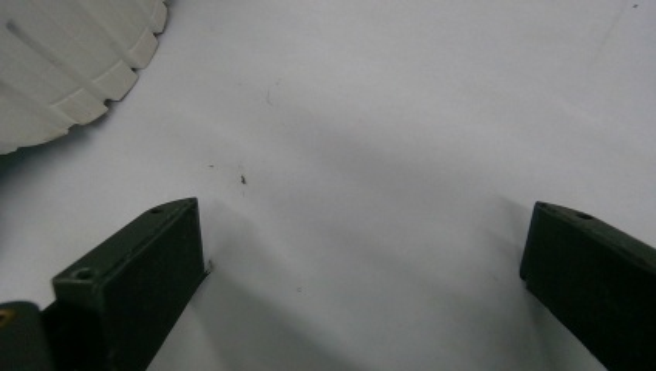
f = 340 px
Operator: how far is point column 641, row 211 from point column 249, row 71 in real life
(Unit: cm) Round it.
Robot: 18 centimeters
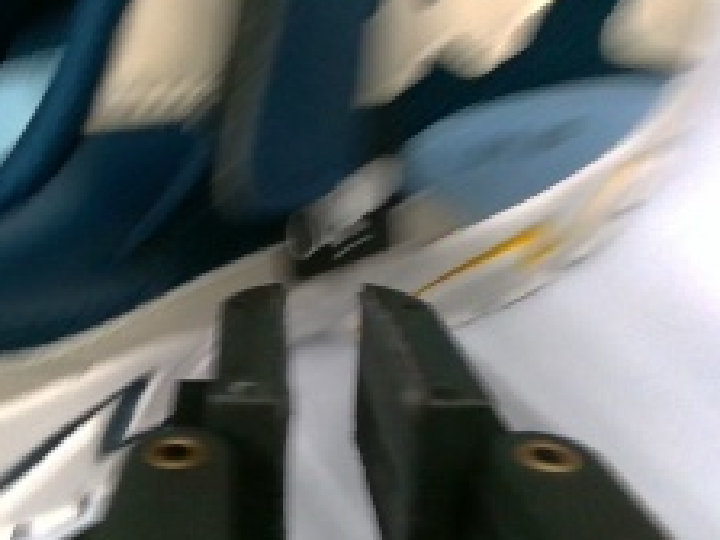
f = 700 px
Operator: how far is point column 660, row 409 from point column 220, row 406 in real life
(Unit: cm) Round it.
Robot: 13 centimeters
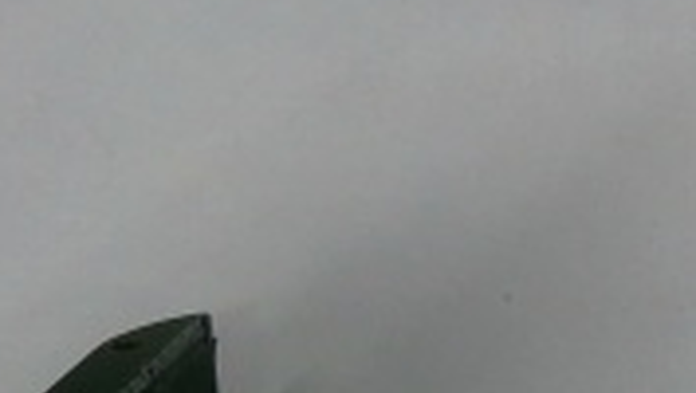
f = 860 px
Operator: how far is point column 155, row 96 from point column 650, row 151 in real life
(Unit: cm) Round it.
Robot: 8 centimeters
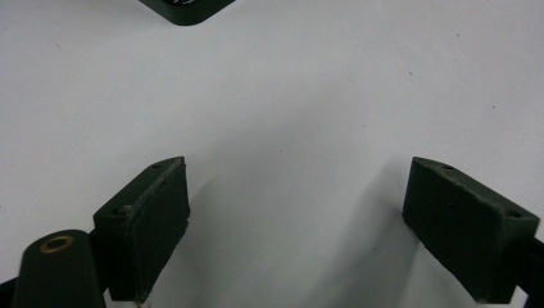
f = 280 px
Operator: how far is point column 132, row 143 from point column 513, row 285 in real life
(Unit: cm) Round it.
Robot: 13 centimeters
